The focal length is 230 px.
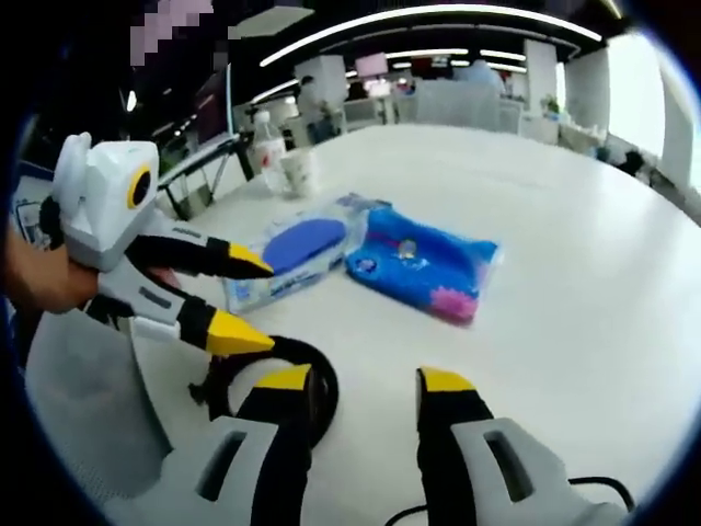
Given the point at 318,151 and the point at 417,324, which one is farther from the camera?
the point at 318,151

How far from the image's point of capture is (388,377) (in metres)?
0.146

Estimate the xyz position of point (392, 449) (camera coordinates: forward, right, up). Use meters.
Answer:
(0.107, 0.019, -0.110)

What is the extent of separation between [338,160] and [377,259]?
43.5 centimetres

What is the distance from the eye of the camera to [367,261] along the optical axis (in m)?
0.226

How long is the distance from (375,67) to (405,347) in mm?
3748

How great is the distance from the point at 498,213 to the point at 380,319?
0.736ft

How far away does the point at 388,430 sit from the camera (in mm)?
117

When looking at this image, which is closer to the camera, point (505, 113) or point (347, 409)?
point (347, 409)

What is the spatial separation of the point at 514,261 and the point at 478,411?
19.6 centimetres

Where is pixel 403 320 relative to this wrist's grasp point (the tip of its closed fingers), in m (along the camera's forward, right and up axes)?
(0.052, 0.023, 0.013)

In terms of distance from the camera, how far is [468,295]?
0.163m

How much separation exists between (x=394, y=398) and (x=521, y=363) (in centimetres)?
9.6

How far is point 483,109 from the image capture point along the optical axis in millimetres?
856

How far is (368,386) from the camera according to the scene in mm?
143

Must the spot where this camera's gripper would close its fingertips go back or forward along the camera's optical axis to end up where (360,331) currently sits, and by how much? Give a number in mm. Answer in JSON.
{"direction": "forward", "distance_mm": 51}

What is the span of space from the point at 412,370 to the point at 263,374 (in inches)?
4.48

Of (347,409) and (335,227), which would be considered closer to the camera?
(347,409)

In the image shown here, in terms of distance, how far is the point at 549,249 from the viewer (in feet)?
0.669

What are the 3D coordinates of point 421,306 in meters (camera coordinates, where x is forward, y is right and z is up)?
(0.186, 0.050, -0.033)

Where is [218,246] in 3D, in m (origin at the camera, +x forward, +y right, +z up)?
(0.167, -0.119, 0.018)

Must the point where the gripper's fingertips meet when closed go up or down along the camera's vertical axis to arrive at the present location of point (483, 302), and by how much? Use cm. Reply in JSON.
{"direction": "up", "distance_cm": 2.5}

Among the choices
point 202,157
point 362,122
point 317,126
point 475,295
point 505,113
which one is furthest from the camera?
point 317,126

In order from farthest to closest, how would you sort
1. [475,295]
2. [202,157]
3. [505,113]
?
[505,113]
[202,157]
[475,295]

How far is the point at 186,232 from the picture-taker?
6.02 inches

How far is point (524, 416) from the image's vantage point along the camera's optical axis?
0.099 meters

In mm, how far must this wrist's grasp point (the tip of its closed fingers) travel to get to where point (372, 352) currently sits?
36
